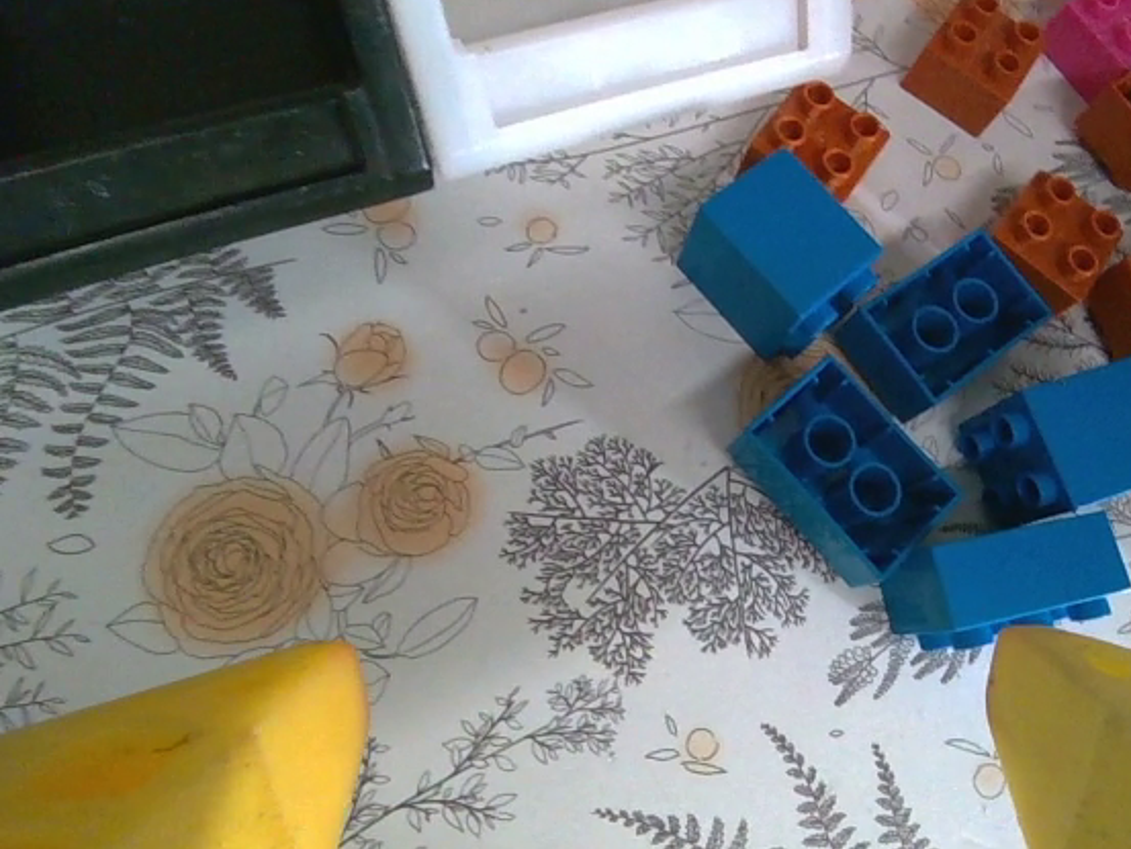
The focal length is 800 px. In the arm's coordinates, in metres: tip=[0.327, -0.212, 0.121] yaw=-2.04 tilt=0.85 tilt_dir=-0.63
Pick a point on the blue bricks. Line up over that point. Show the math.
Blue bricks: at (931, 326)
Going straight down, the gripper lands at: (596, 691)
Error right in the image ~ 0.087 m
Error up in the image ~ 0.092 m
Image right, in the arm's axes = (cos(yaw), sin(yaw)) = (cos(-2.04), sin(-2.04)) = (-0.452, -0.892)
Image up, in the arm's axes = (-sin(yaw), cos(yaw)) = (0.892, -0.452)
Move = error right * image right + error up * image up = 0.087 * (-0.452, -0.892) + 0.092 * (0.892, -0.452) = (0.043, -0.119) m
Target = tip + move = (0.327, -0.212) + (0.043, -0.119) = (0.370, -0.331) m
Distance to move = sqrt(0.043**2 + (-0.119)**2) = 0.127 m
Lined up before the move (within 0.02 m)? 0.127 >= 0.02, so no
